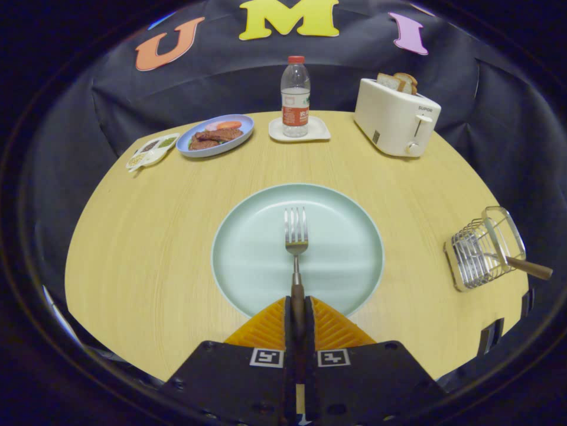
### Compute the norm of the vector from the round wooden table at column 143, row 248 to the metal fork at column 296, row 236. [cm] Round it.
26 cm

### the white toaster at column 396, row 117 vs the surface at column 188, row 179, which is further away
the surface at column 188, row 179

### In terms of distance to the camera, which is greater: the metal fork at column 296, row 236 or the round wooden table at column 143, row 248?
the round wooden table

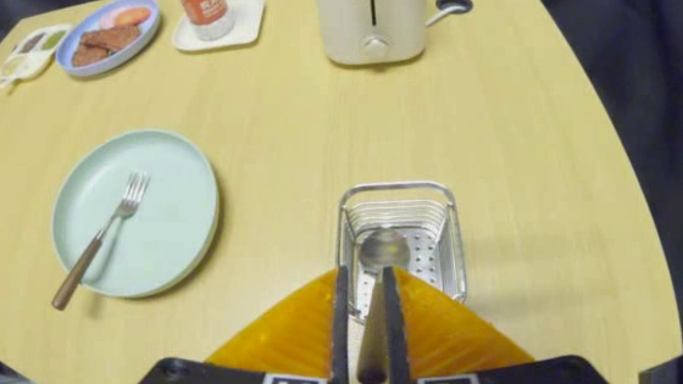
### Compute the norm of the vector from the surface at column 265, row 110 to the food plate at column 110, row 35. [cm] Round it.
35 cm

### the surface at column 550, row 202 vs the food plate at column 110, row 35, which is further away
the food plate at column 110, row 35

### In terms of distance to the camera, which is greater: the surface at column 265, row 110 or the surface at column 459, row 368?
the surface at column 265, row 110

